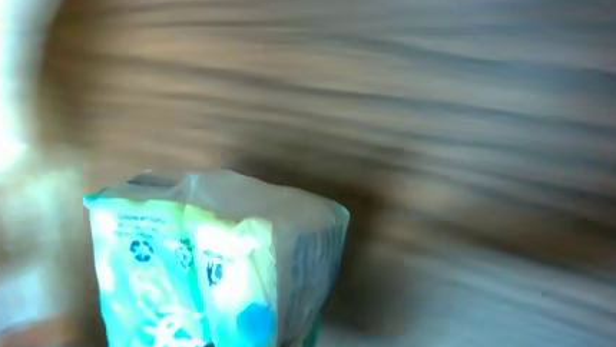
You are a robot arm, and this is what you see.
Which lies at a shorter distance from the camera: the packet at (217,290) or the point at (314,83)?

The packet at (217,290)

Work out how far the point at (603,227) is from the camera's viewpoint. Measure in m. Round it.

0.09m

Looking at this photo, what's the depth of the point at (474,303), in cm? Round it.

10cm

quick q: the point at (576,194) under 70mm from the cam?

No

